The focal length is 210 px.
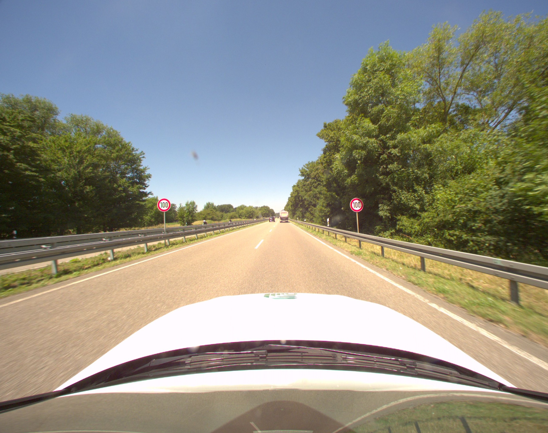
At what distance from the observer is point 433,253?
4.90 meters

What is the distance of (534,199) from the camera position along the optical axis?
4.03m

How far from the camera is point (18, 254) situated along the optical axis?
4945 mm

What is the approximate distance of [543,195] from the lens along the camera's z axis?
4.02 metres

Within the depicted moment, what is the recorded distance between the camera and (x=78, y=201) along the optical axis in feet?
80.1

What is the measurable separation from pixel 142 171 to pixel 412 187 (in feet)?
117

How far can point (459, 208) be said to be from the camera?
19.9ft

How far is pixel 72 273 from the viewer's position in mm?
6041

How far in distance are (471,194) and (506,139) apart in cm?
165

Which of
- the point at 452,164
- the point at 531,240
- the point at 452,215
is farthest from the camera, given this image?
the point at 452,164

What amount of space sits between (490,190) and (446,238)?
6.51 feet

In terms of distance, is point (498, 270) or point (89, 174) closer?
point (498, 270)

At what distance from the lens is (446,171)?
383 inches

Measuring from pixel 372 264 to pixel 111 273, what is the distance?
302 inches

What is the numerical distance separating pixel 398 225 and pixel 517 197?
16.2ft

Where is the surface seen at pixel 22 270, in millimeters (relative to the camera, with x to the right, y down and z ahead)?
(-7628, 1622, 6124)

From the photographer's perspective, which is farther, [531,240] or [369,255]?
[369,255]

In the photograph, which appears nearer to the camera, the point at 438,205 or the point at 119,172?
the point at 438,205

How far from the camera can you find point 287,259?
738cm

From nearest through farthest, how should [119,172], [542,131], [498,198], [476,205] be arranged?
1. [542,131]
2. [498,198]
3. [476,205]
4. [119,172]

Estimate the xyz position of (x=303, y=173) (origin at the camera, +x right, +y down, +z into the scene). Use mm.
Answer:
(5960, -9693, 47838)

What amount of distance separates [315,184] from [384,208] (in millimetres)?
27092

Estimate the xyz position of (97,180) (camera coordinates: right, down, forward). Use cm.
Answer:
(-2187, -414, 2486)
